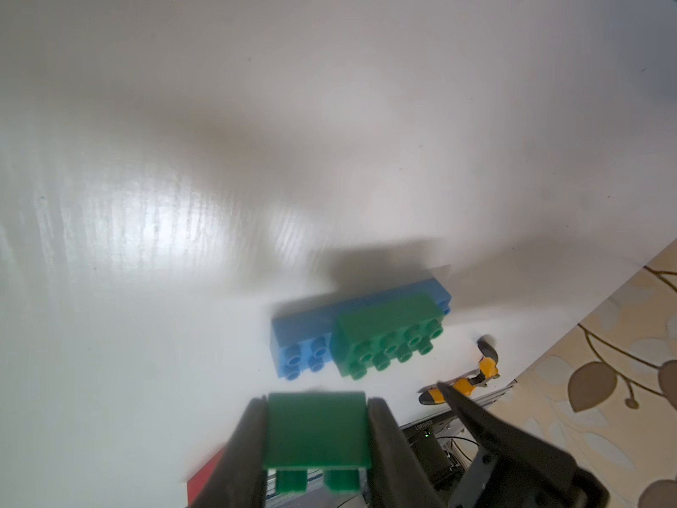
Q1. The green lego brick at (317, 433) and the point at (367, 285): how much farther off is the second one? No need to be exact. Tell me briefly.
A1. About 107 millimetres further away.

Q2. Looking at this photo, is the point at (645, 231) or the point at (29, 102) farther from where the picture was taken? Tell me briefly.
A2. The point at (645, 231) is further away.

Q3. Of the point at (117, 82) and the point at (92, 365), which sits deeper in the scene? Tell me briefly.
A3. The point at (92, 365) is farther.

